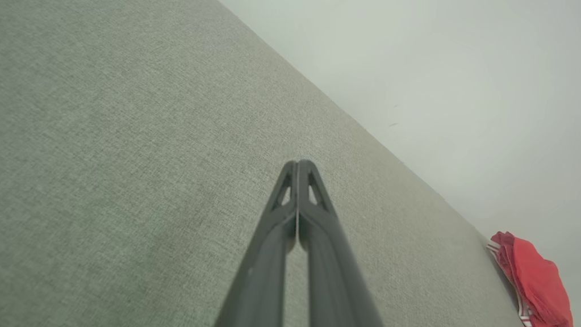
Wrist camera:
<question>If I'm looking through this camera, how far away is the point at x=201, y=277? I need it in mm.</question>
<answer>The camera is 156 mm from the point at x=201, y=277.</answer>
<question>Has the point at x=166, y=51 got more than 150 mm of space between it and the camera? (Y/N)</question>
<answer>Y</answer>
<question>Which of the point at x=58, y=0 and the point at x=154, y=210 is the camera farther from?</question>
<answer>I think the point at x=58, y=0.</answer>
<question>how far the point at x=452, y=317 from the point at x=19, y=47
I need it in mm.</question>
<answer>About 429 mm apart.</answer>
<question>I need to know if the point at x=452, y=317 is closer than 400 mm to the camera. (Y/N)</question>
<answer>Y</answer>
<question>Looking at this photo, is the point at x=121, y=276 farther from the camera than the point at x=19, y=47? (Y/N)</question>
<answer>N</answer>
